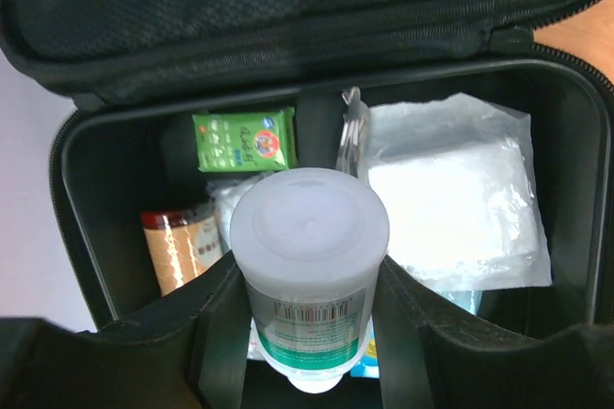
How much distance separates the camera from the packet at (244, 140), in m? Answer in a sentence.
Answer:
Seen from the camera, the packet at (244, 140) lies at a depth of 0.23 m.
How wide must the gripper open to fit around the white bottle at (309, 225), in m? Answer in a sentence.
Answer:
The real-world width of the white bottle at (309, 225) is close to 0.04 m.
Any idea how wide the packet at (244, 140) is, in m? Answer in a sentence.
Answer:
The physical width of the packet at (244, 140) comes out to 0.03 m.
How long is the white bottle at (309, 225) at its longest point, in m? Answer in a sentence.
Answer:
The longest visible dimension of the white bottle at (309, 225) is 0.07 m.
